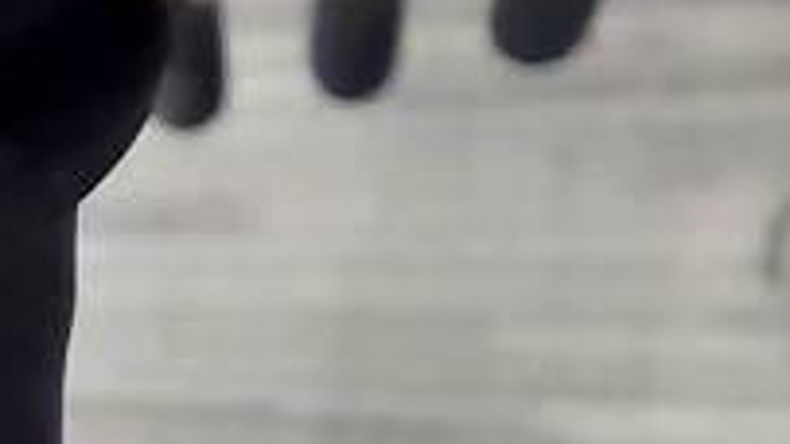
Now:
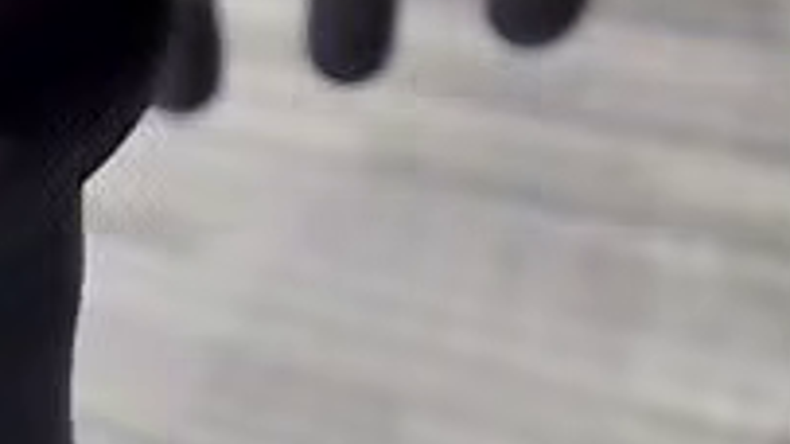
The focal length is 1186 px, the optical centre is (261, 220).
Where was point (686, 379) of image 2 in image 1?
[771, 227]
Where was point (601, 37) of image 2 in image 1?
out of view
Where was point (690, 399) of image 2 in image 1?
[779, 245]
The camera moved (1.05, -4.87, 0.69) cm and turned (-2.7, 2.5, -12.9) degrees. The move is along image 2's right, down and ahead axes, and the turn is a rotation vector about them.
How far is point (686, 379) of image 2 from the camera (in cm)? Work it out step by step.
Same point in image 1: (771, 227)
Lens distortion: small
With the camera's turn undone = (771, 227) rotated by (2.7, -2.5, 12.9) degrees = (703, 278)
Shift in y = 278 − 379 = -101 px
Pixels from centre = 278 − 220 = 58 px
Depth = (focal length × move down − pixels from centre × move ahead) / shift = (1186 × (-4.87) − 58 × 0.69) / (-101) = (-5775.82 − 40.02) / (-101) = -5815.84 / (-101) = 57.6 cm
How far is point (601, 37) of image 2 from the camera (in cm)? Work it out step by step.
Same point in image 1: out of view, so can't triangulate
Estimated depth ≈ 62.9 cm
